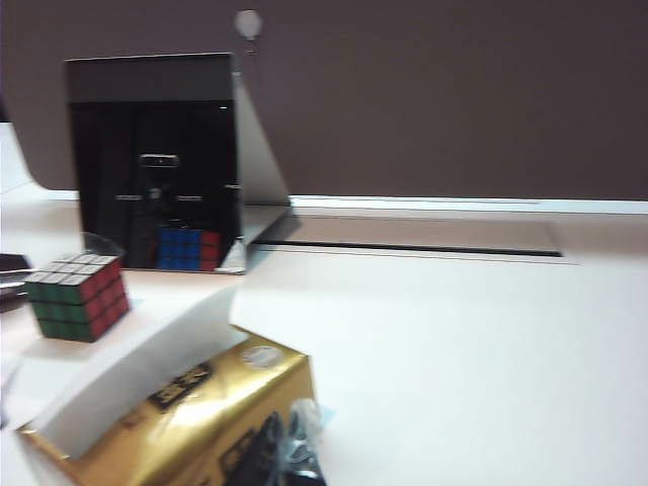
* **nearer of the tissue box at pixel x=173, y=419 and the surface at x=631, y=417:** The tissue box at pixel x=173, y=419
* **camera-nearest of the surface at x=524, y=85 and the surface at x=509, y=465:** The surface at x=509, y=465
* **distance camera to the surface at x=523, y=385:** 336 mm
* **nearer of the surface at x=32, y=403 and the surface at x=370, y=59:** The surface at x=32, y=403
